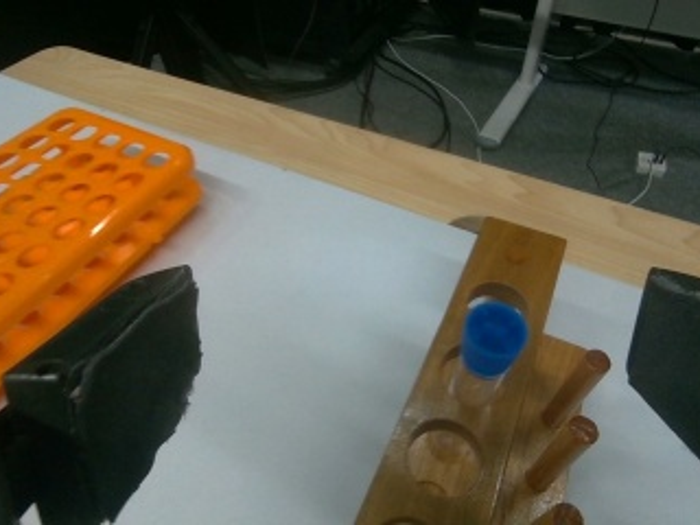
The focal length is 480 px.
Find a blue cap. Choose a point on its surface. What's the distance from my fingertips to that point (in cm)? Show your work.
Where the fingertips would meet: pixel (402, 289), depth ~ 11.2 cm
Blue cap: pixel (495, 333), depth ~ 12.3 cm
Forward = object depth - fingertip depth = 12.3 - 11.2 = 1.1 cm
Right of the fingertips ~ 2.5 cm
Down from the fingertips ~ 1.2 cm
Total distance = sqrt(forward**2 + right**2 + down**2) = sqrt(1.1**2 + 2.5**2 + 1.2**2) = 3.0 cm
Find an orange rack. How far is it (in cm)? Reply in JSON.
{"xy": [31, 228], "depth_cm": 26.2}
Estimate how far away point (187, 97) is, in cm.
47.5
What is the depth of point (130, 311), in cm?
7.0
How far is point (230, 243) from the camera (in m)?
0.316
